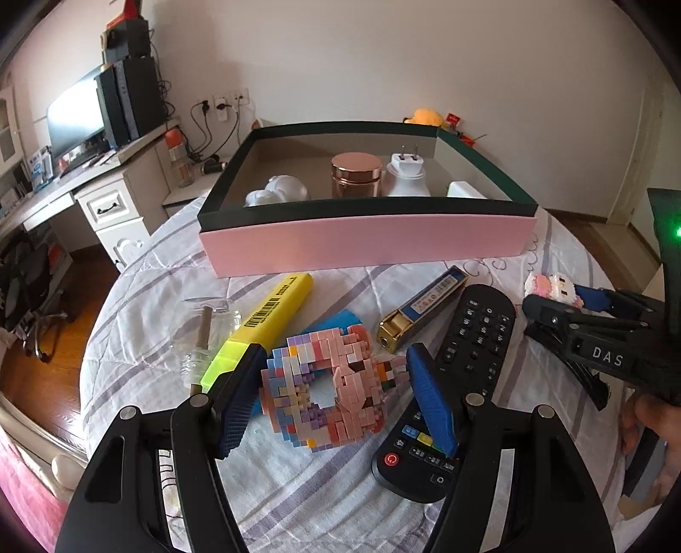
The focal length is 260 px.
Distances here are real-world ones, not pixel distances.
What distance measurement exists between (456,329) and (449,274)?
43 mm

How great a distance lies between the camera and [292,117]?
1.038 metres

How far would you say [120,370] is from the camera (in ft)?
0.429

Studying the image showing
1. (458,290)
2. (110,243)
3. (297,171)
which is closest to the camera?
(458,290)

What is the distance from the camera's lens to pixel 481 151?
121.9 cm

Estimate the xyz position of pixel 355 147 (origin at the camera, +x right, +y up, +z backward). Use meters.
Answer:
(0.030, 0.189, -0.342)

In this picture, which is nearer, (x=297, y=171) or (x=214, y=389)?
(x=214, y=389)

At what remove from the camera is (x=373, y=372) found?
0.318ft

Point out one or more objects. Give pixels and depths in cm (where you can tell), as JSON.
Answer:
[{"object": "blue-gold lighter box", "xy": [422, 315], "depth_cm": 14.9}, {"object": "copper-lidded jar", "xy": [356, 175], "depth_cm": 20.4}, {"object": "white plug", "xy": [407, 172], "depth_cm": 21.1}, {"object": "yellow highlighter", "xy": [264, 328], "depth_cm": 13.6}, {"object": "black remote", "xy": [460, 383]}, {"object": "pastel brick donut", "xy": [328, 387]}]

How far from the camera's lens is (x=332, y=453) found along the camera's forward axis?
109mm

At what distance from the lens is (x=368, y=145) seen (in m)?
0.341

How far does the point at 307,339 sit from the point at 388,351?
0.069 metres

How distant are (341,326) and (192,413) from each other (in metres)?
0.096

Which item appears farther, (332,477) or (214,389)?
(332,477)

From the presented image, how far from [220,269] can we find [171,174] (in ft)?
3.388

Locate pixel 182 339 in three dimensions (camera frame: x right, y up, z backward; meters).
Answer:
(-0.102, -0.040, -0.153)

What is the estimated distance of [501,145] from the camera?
1180 mm

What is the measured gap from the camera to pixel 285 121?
3.449 feet
